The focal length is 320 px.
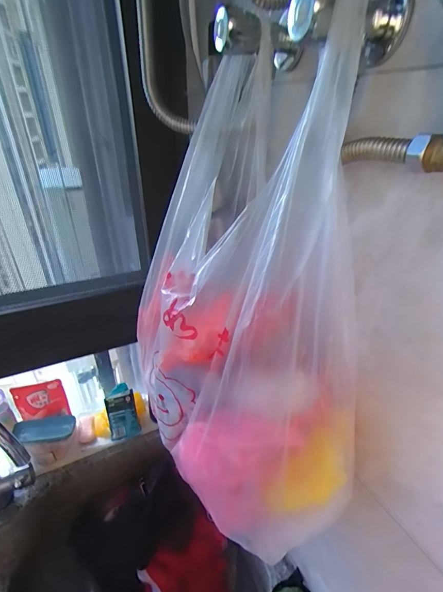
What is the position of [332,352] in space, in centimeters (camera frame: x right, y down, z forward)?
(9.8, 5.0, 27.8)

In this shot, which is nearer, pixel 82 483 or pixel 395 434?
pixel 395 434

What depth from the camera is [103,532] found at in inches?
30.67

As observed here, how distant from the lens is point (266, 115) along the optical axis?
35.1 cm

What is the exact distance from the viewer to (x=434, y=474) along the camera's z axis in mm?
271

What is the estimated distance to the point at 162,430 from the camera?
0.38 metres

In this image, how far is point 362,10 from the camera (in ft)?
0.73

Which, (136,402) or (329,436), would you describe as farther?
(136,402)

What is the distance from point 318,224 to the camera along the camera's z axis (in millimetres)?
251

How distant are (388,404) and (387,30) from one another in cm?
30.5

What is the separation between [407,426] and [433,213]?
0.620 feet

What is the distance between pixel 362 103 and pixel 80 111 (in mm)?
301

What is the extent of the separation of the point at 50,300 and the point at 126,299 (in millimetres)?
144

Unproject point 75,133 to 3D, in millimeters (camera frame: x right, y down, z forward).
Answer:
(-193, -213, 450)

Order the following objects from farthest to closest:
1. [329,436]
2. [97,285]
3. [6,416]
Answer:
[6,416], [97,285], [329,436]

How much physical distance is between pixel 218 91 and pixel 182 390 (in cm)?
30.5

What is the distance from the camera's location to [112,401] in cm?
84.7

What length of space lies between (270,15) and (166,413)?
15.70 inches

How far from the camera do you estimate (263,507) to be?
0.950 ft

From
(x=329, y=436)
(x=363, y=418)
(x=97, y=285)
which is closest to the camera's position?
(x=329, y=436)

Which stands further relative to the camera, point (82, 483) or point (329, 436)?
point (82, 483)

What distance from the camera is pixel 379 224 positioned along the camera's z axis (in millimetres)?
282

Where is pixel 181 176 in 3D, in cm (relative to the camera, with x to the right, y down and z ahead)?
(-4.5, -13.4, 38.2)
